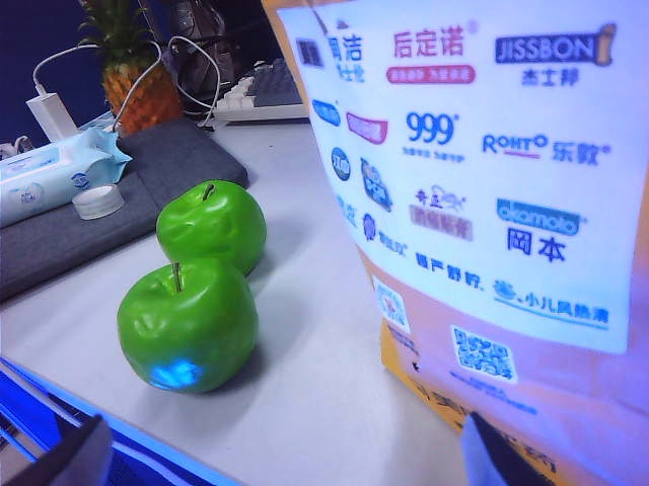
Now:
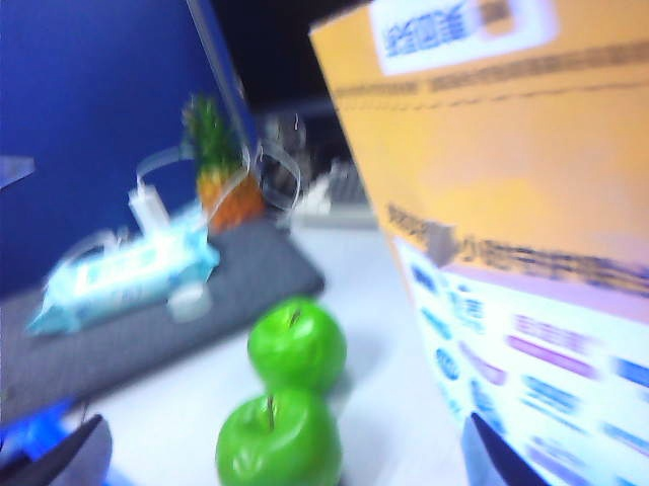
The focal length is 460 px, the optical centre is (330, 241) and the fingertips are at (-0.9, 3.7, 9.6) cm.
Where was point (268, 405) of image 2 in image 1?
[174, 270]
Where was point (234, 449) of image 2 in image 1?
[136, 311]
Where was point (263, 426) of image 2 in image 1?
[168, 290]
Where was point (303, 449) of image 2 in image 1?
[211, 306]
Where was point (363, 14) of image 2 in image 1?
out of view
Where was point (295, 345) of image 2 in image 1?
[207, 219]
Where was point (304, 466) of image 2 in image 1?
[212, 323]
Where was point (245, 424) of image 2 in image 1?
[150, 290]
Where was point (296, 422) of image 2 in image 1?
[204, 284]
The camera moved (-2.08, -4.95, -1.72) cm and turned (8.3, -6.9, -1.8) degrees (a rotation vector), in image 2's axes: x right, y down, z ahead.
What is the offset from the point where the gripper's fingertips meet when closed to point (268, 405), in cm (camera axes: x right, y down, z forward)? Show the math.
Match in image 1: (174, 270)
Lens distortion: small
Corrected for the turn = (174, 270) rotated by (-8.3, 6.9, 1.8) degrees = (230, 332)
Parallax in y = 332 − 405 = -73 px
Pixels from centre = 332 − 241 = 91 px
Depth = (focal length × move down − pixels from centre × move ahead) ÷ parallax = (460 × (-4.95) − 91 × (-1.72)) ÷ (-73) = (-2277 − (-156.52)) ÷ (-73) = -2120.48 ÷ (-73) = 29.0 cm
Right of the camera = (x − centre x) × depth ÷ focal length = (268 − 330) × 29.0 ÷ 460 = -3.9 cm
Down from the camera = (y − centre y) × depth ÷ focal length = (405 − 241) × 29.0 ÷ 460 = 10.3 cm
From the fingertips = (right, down, depth) − fingertips = (-3.9, 10.3, 29.0) − (-0.9, 3.7, 9.6) = (-3.0, 6.6, 19.4) cm
Between the fingers? no
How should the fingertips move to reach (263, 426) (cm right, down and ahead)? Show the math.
Match in image 1: (168, 290)
Lens distortion: small
Corrected for the turn = (168, 290) rotated by (-8.3, 6.9, 1.8) degrees = (222, 352)
Parallax in y = 352 − 426 = -74 px
Pixels from centre = 352 − 241 = 111 px
Depth = (focal length × move down − pixels from centre × move ahead) ÷ parallax = (460 × (-4.95) − 111 × (-1.72)) ÷ (-74) = (-2277 − (-190.92)) ÷ (-74) = -2086.08 ÷ (-74) = 28.2 cm
Right of the camera = (x − centre x) × depth ÷ focal length = (263 − 330) × 28.2 ÷ 460 = -4.1 cm
Down from the camera = (y − centre y) × depth ÷ focal length = (426 − 241) × 28.2 ÷ 460 = 11.3 cm
From the fingertips = (right, down, depth) − fingertips = (-4.1, 11.3, 28.2) − (-0.9, 3.7, 9.6) = (-3.2, 7.6, 18.6) cm
Between the fingers? no
